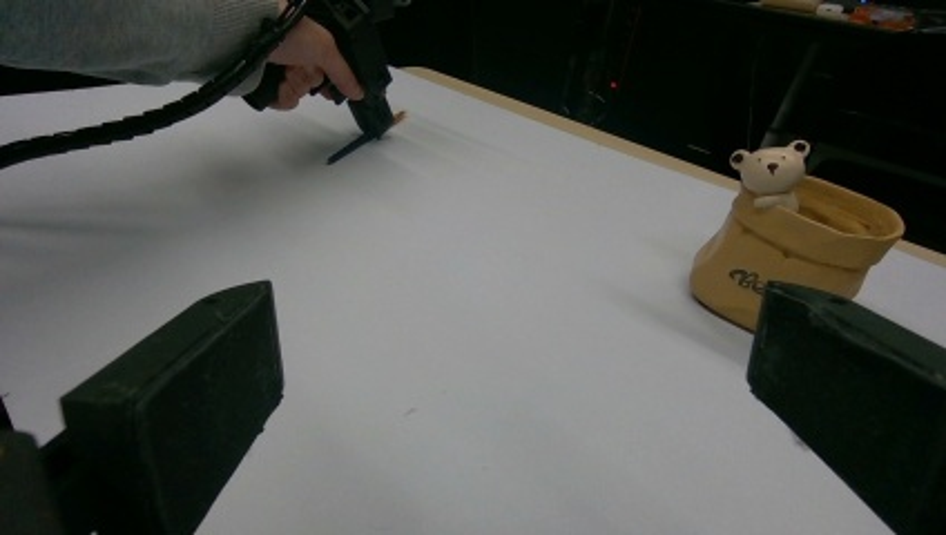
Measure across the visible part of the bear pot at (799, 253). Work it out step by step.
Physical size ≈ 10.0 cm
Edge pixels: (720, 317), (825, 184)
Size in the image = √((825 − 720)² + (317 − 184)²) = 169 px
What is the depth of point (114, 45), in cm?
24.9
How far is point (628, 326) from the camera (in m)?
0.280
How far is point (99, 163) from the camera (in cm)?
37.5
